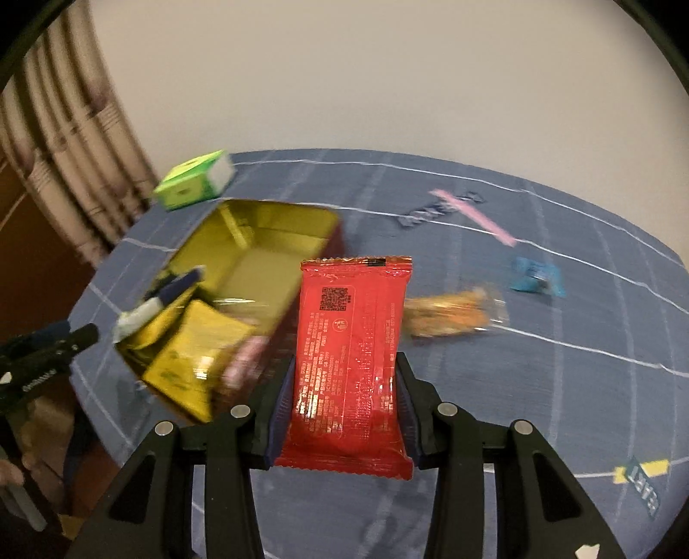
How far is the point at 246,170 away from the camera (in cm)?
45.5

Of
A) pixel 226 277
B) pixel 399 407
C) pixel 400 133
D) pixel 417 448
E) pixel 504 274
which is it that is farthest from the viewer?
pixel 400 133

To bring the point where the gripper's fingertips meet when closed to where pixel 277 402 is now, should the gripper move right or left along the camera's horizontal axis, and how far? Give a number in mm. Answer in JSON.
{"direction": "left", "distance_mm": 24}

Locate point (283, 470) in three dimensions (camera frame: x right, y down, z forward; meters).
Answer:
(-0.046, 0.138, 0.168)

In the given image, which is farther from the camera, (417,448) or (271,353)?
(271,353)

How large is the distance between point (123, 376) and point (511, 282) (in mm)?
457

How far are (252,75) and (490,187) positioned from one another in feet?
1.559

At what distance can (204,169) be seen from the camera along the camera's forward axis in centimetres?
37.1

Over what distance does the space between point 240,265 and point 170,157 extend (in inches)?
25.90

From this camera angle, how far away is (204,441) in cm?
6.5

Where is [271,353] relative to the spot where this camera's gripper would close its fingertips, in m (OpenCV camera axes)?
(-0.055, 0.009, 0.061)

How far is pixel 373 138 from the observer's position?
1.333 feet

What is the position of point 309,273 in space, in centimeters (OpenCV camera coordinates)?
(-1.8, -1.0, 13.7)

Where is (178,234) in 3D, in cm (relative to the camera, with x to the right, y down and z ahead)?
(-26.9, -9.5, 36.6)

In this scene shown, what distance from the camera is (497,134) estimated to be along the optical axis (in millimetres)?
309

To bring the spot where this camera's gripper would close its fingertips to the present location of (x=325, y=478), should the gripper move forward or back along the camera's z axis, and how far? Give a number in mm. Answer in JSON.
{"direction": "forward", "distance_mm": 32}

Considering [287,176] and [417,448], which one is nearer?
[417,448]

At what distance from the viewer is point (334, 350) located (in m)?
0.113

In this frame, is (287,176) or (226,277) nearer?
(226,277)

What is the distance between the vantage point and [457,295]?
21.5 cm

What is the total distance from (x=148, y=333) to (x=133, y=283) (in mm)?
202

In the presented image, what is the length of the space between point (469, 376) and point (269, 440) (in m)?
0.177

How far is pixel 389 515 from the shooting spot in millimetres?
138

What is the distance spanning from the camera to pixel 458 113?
31.3cm

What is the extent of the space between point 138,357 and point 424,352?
0.865 feet

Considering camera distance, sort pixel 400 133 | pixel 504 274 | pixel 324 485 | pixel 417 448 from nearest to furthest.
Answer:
pixel 417 448 < pixel 324 485 < pixel 504 274 < pixel 400 133

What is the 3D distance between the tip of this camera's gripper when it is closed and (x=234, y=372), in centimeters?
10.6
